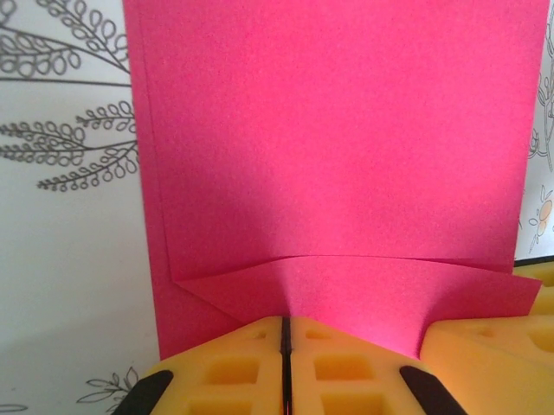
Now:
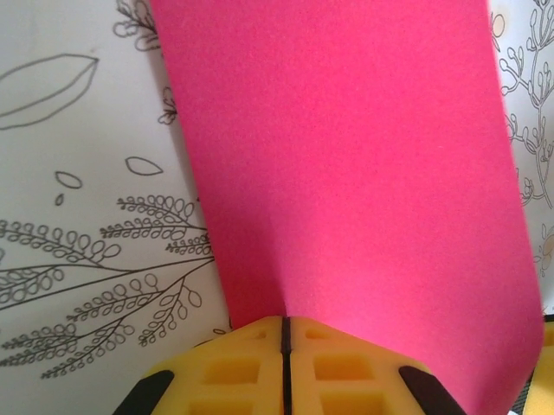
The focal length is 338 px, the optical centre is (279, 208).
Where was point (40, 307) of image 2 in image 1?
[47, 93]
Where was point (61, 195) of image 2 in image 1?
out of view
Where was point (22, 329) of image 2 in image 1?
[22, 114]
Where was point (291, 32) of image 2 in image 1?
out of view
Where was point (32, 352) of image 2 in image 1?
[30, 148]
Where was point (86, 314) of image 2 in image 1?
[98, 121]
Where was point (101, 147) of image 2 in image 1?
out of view
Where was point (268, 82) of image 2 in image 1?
out of view
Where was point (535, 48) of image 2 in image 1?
out of view
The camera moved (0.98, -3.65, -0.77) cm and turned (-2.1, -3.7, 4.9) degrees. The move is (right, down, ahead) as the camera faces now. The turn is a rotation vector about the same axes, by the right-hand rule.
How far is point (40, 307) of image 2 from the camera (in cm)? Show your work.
In image 1: (47, 93)
Lens distortion: small
With the camera's turn undone = (47, 93) rotated by (2.1, 3.7, -4.9) degrees = (66, 103)
Disparity in y = 103 - 307 = -204 px
Pixels from centre = 103 - 208 = -105 px
Depth = (focal length · move down - pixels from centre · move ahead) / disparity = (338 · (-3.65) - (-105) · (-0.77)) / (-204) = (-1233.7 - 80.85) / (-204) = -1314.55 / (-204) = 6.4 cm
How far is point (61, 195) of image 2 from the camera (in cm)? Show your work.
In image 1: out of view, so can't triangulate
Depth ≈ 6.1 cm
